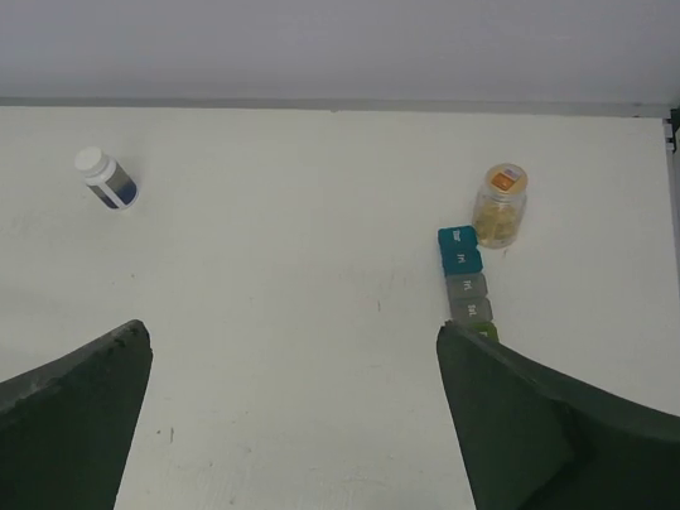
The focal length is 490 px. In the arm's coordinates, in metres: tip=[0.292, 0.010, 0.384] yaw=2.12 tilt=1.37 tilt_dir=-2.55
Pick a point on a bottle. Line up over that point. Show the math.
Bottle: pixel (501, 203)
Spot straight below the gripper: (379, 466)
Gap right in the picture ≈ 0.142 m
Gap up in the picture ≈ 0.232 m
Picture right, in the arm's axes = (cos(yaw), sin(yaw)) = (cos(2.12), sin(2.12)) = (-0.522, 0.853)
Picture up, in the arm's axes = (-sin(yaw), cos(yaw)) = (-0.853, -0.522)
Move = gap right * picture right + gap up * picture up = 0.142 * (-0.522, 0.853) + 0.232 * (-0.853, -0.522) = (-0.272, 0.000) m
Target = tip + move = (0.292, 0.010) + (-0.272, 0.000) = (0.020, 0.010) m
Length of the move = sqrt((-0.272)^2 + 0.000^2) = 0.272 m
Lined up already (within 0.02 m)? 0.272 >= 0.02, so no
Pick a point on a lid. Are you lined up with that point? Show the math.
Lid: pixel (506, 179)
Spot straight below the gripper: (379, 466)
Gap right in the picture ≈ 0.147 m
Gap up in the picture ≈ 0.246 m
Picture right, in the arm's axes = (cos(yaw), sin(yaw)) = (cos(2.12), sin(2.12)) = (-0.522, 0.853)
Picture up, in the arm's axes = (-sin(yaw), cos(yaw)) = (-0.853, -0.522)
Move = gap right * picture right + gap up * picture up = 0.147 * (-0.522, 0.853) + 0.246 * (-0.853, -0.522) = (-0.287, -0.003) m
Target = tip + move = (0.292, 0.010) + (-0.287, -0.003) = (0.005, 0.007) m
Length of the move = sqrt((-0.287)^2 + (-0.003)^2) = 0.287 m
Lined up (within 0.02 m)? 0.287 >= 0.02, so no
